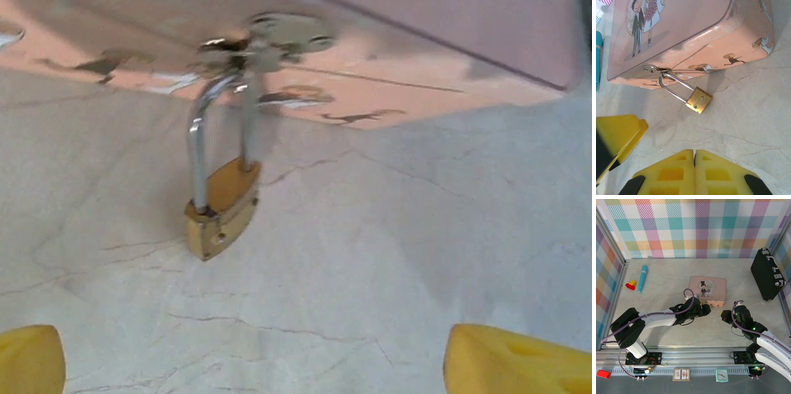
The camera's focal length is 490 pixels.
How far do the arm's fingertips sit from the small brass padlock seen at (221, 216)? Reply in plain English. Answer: Approximately 6.2 centimetres.
